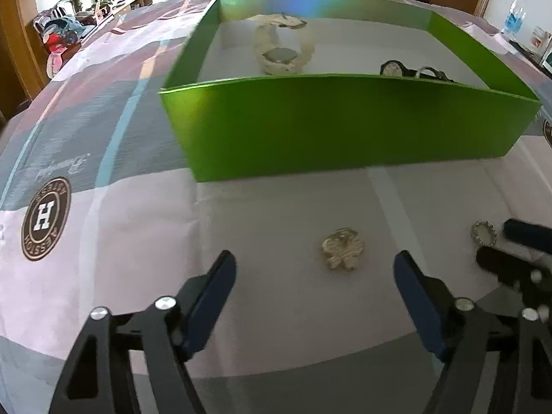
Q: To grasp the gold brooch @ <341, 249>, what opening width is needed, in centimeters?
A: Something like 2.2cm.
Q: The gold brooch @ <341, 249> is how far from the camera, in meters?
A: It's about 0.127m away.
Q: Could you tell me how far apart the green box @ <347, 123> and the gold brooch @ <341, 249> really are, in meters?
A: It comes to 0.066m.
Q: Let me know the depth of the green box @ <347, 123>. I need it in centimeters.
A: About 13.2cm from the camera.
